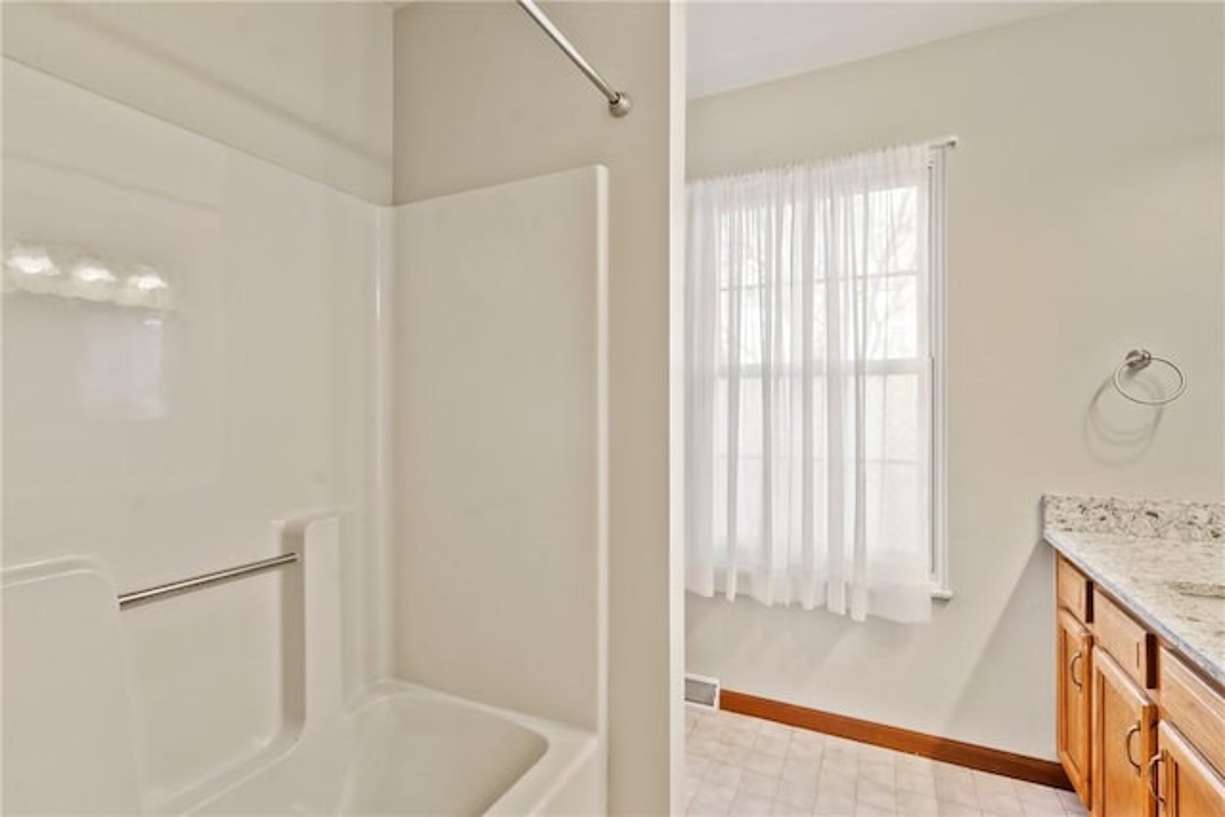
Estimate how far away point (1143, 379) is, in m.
1.942
